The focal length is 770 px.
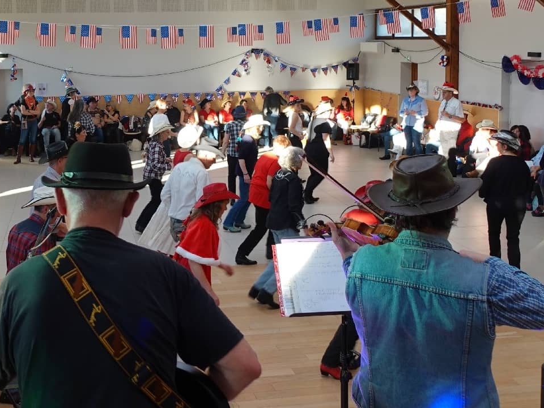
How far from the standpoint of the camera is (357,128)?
667 inches

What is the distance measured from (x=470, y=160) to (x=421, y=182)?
9.32 m

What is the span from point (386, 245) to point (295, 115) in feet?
27.6

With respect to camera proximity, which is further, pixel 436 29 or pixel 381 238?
pixel 436 29

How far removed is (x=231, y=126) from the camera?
33.2 ft

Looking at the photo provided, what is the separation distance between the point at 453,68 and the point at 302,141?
13.0ft

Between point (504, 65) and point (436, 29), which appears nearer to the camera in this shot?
point (504, 65)

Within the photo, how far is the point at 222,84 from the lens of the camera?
18.3 m

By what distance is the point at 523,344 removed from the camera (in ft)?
18.5

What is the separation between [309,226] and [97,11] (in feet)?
43.6

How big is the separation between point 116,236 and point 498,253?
5981mm

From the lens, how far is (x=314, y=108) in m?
18.5

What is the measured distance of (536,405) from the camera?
464 centimetres

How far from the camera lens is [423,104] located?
1433 centimetres

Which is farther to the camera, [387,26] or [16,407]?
[387,26]

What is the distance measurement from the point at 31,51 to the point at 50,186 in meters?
16.2

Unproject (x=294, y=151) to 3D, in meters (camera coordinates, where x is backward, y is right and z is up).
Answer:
(-6.92, 0.21, 0.47)

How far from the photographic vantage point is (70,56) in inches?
685

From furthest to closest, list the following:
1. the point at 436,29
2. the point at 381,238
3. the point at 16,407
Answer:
the point at 436,29 > the point at 381,238 > the point at 16,407

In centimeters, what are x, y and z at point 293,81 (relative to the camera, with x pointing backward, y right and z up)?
(-1858, 53, 296)

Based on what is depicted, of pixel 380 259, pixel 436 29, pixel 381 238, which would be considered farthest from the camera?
pixel 436 29

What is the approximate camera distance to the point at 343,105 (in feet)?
58.5

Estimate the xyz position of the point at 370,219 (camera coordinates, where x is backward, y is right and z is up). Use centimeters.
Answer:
(-528, 67, -11)
